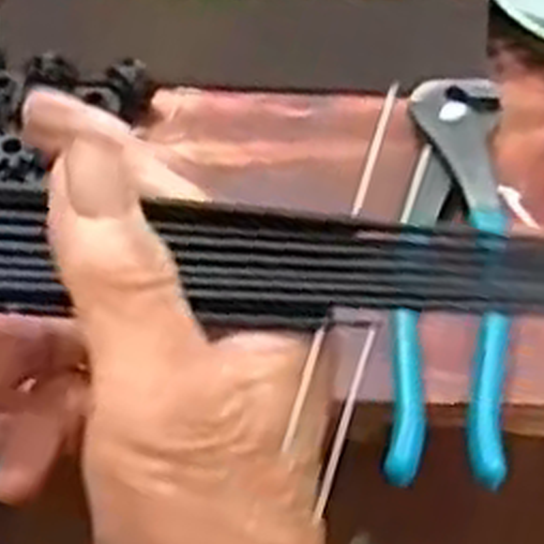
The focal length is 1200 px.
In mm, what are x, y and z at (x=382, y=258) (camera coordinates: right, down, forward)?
(26, -3, 286)

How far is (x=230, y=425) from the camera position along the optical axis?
25.5cm

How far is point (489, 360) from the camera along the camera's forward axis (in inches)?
15.28

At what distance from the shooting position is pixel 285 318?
0.279m

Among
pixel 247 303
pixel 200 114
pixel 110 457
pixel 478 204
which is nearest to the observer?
pixel 110 457

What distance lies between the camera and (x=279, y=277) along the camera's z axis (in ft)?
0.918

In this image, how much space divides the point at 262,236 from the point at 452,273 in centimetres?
4.6

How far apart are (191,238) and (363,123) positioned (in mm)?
206

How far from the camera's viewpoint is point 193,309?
27.2cm

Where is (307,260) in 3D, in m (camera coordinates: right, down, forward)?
(0.008, -0.003, 0.284)

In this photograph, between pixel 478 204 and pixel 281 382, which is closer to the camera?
pixel 281 382

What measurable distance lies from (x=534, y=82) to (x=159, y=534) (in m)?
0.294

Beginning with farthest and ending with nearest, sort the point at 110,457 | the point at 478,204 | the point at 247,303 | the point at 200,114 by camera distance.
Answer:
the point at 200,114
the point at 478,204
the point at 247,303
the point at 110,457

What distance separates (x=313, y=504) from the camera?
0.262 meters

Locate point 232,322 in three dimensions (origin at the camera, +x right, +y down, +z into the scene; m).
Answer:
(-0.009, 0.012, 0.276)

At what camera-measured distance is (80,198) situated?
0.260 meters

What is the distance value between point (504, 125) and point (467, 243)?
191 millimetres

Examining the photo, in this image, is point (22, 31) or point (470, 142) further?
point (22, 31)

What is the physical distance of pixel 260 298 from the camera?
0.278m

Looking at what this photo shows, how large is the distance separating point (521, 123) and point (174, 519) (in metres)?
0.273

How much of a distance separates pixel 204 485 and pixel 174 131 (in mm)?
256

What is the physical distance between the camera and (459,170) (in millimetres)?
437
